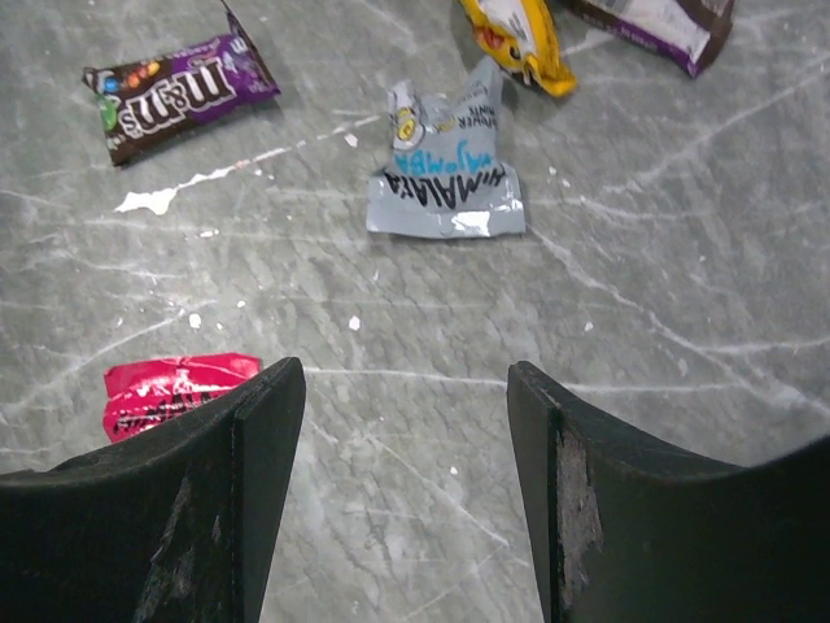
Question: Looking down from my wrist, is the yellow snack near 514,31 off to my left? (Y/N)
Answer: N.

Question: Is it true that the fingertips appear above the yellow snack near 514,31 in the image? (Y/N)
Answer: N.

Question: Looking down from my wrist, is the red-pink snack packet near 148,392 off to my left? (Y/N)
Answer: Y.

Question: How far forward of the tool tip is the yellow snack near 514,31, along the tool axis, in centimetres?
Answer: Approx. 20.9 centimetres.

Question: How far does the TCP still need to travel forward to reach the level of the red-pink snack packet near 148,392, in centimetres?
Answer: Approx. 6.3 centimetres.

